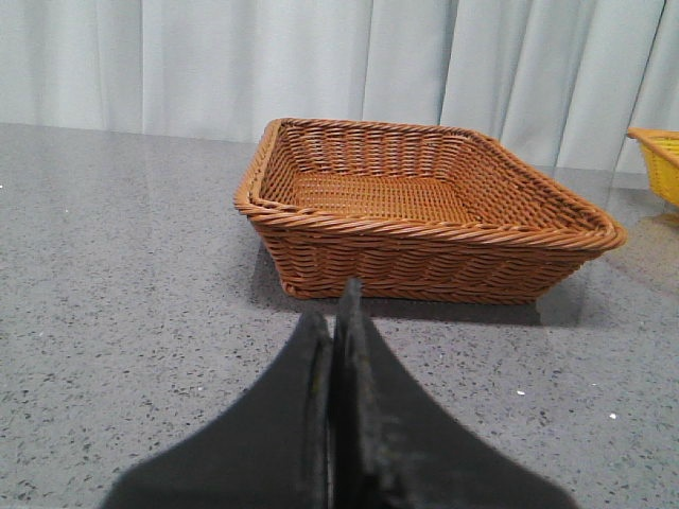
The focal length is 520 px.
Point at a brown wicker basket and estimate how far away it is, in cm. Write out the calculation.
Position in the image: (425, 260)
Edges: (234, 206), (612, 217)
Apparent size = √((612 - 234)² + (217 - 206)²) = 378 px
Actual size ≈ 24.0 cm
Distance = focal length × actual size / apparent size = 520 × 24.0 / 378 = 33.0 cm
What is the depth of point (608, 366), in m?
0.297
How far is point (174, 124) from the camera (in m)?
0.763
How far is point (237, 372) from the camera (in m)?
0.263
